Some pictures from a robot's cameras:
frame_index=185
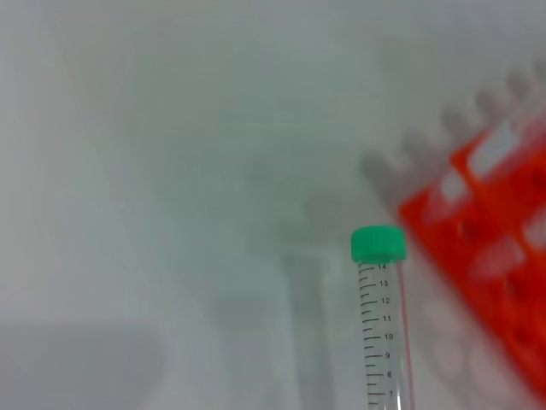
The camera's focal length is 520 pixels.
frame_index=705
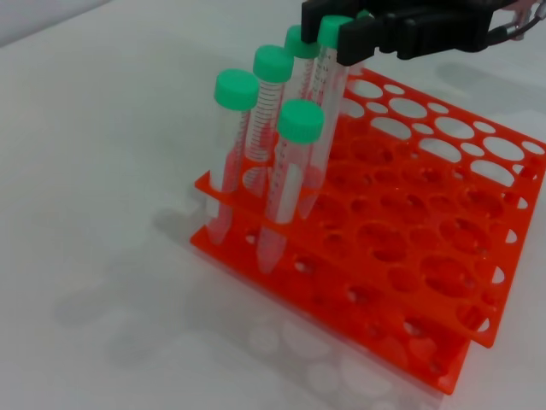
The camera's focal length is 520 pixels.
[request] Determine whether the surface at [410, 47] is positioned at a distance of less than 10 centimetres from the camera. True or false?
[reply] False.
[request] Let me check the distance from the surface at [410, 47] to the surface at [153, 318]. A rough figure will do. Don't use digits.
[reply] Nineteen centimetres.
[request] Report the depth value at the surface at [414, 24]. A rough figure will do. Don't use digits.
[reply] Twenty-three centimetres.
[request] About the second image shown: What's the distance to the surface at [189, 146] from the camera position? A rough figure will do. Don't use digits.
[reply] Thirty-nine centimetres.
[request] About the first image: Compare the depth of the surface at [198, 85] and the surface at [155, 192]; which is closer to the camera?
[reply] The surface at [155, 192].
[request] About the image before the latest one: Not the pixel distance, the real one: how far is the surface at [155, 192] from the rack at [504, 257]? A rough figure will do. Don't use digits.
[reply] Sixteen centimetres.
